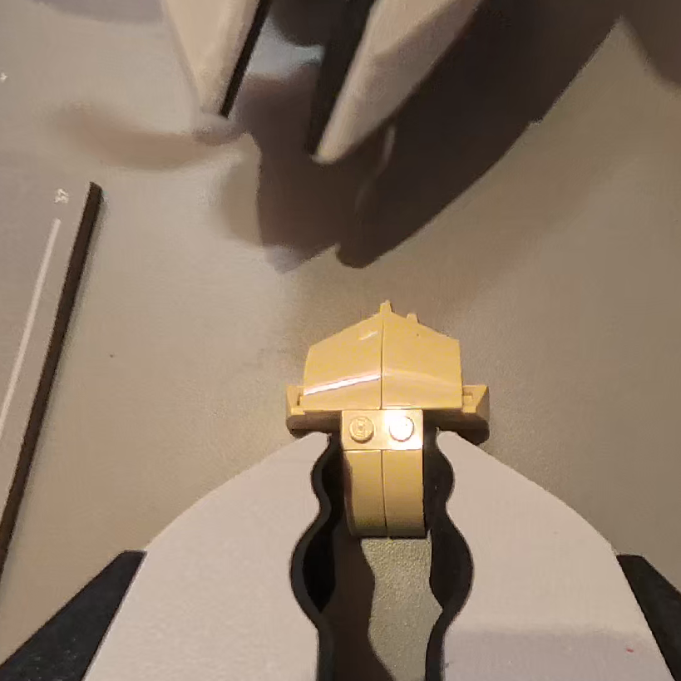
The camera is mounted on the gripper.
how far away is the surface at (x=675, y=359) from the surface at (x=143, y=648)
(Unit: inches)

About 5.0in apart.

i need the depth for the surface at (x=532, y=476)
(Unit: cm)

The depth is 14.2cm.

